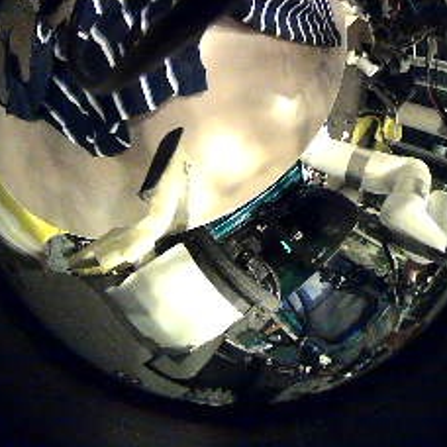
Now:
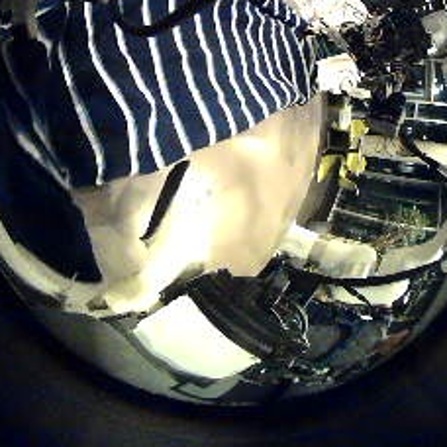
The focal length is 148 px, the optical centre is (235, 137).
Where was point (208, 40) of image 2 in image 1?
out of view
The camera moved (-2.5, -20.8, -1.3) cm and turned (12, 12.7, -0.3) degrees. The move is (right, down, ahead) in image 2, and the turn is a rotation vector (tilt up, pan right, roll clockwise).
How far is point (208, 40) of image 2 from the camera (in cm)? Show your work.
In image 1: out of view, so can't triangulate
Depth: about 14.8 cm
